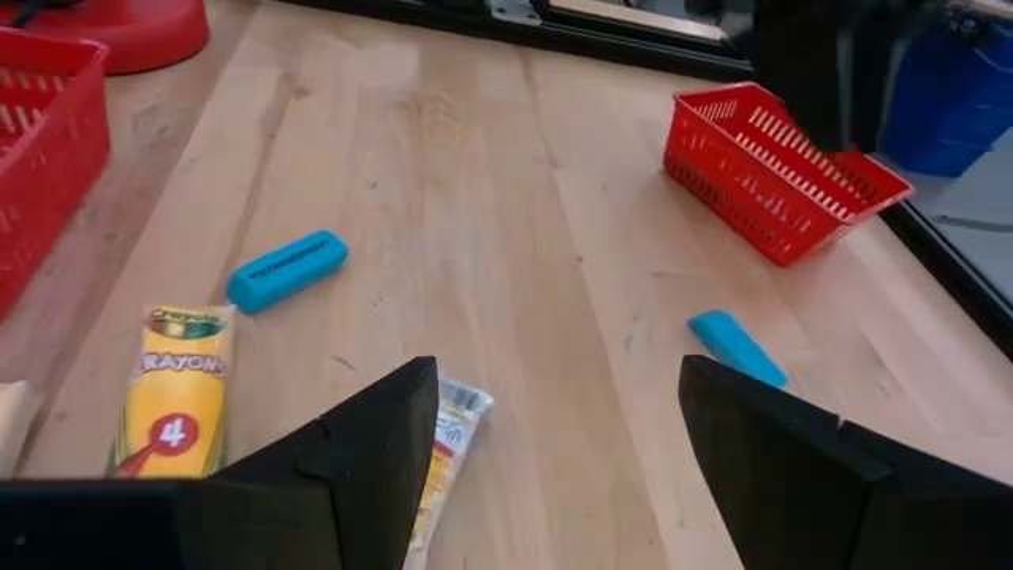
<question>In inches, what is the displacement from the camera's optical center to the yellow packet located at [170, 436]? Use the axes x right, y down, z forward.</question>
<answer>(-4.5, 2.0, 6.8)</answer>
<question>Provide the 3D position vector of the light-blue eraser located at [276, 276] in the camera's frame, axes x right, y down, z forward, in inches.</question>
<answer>(-4.3, -0.2, 9.5)</answer>
